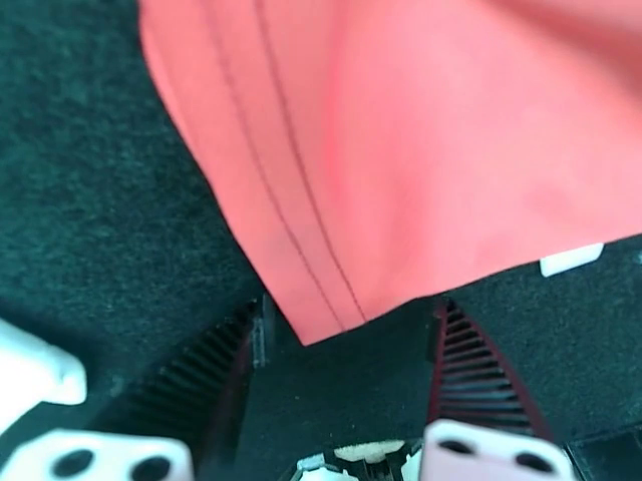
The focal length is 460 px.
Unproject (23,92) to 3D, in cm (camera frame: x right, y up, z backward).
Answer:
(-5.5, 2.7, -8.8)

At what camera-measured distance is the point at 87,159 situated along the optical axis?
98 millimetres

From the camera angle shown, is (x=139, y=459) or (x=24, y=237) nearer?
(x=139, y=459)

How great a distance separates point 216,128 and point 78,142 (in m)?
0.028

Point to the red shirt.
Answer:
[431,150]

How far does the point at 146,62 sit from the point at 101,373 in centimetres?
9.6

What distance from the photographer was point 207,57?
0.292 feet

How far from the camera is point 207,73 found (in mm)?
91

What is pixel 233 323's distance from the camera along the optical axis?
0.373ft

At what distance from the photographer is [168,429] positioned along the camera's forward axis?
0.268ft

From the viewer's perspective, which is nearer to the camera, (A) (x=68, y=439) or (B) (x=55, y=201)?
(A) (x=68, y=439)

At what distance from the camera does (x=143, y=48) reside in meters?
0.086

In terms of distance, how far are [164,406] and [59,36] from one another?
71mm

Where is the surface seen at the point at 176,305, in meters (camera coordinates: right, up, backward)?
(-0.037, -0.020, -0.127)

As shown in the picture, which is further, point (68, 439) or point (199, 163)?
point (199, 163)

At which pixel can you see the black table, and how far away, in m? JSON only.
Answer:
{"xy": [91, 180], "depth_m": 0.101}

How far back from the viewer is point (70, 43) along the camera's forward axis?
3.32 inches

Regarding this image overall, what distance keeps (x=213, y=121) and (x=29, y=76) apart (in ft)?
0.114

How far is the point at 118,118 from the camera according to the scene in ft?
0.308
